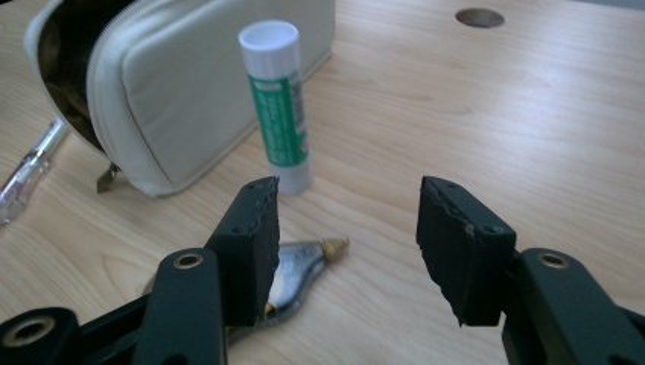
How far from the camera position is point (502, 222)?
0.236 ft

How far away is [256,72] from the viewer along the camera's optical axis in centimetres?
14.3

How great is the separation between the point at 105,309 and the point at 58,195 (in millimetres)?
98

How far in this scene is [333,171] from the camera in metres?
0.217

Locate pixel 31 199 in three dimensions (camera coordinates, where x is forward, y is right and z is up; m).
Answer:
(0.212, -0.188, -0.012)

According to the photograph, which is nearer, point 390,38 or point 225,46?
point 225,46

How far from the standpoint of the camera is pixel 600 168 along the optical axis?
20.8cm

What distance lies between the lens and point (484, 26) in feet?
1.167

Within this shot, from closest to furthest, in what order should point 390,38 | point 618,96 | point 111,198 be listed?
1. point 111,198
2. point 618,96
3. point 390,38

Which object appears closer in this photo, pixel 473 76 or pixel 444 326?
pixel 444 326

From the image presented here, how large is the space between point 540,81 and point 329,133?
0.184m

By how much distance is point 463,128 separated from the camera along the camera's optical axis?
0.780 ft

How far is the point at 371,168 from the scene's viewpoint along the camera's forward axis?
21.7 cm

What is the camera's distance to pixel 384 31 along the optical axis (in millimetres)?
339

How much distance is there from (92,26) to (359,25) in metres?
0.255

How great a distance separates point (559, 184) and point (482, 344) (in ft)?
0.380

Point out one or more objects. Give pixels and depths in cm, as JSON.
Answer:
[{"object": "glue stick", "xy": [280, 102], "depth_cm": 15.3}, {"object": "dispenser", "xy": [300, 277], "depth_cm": 15.7}]

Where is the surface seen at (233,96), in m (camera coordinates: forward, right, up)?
(0.205, -0.055, 0.053)
